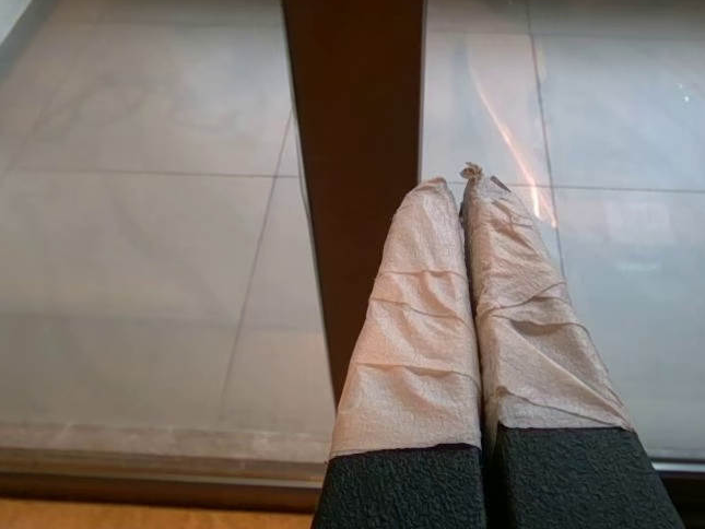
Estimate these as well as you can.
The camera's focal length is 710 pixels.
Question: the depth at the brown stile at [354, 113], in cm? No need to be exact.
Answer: 43 centimetres.

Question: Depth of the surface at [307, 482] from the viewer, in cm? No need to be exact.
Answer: 92 centimetres.

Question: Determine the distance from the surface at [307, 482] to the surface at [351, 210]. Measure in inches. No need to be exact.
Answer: 21 inches.

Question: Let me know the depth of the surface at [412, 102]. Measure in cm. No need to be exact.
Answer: 42 centimetres.

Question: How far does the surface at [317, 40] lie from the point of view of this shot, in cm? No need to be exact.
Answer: 39 centimetres.

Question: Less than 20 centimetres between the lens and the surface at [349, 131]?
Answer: No.

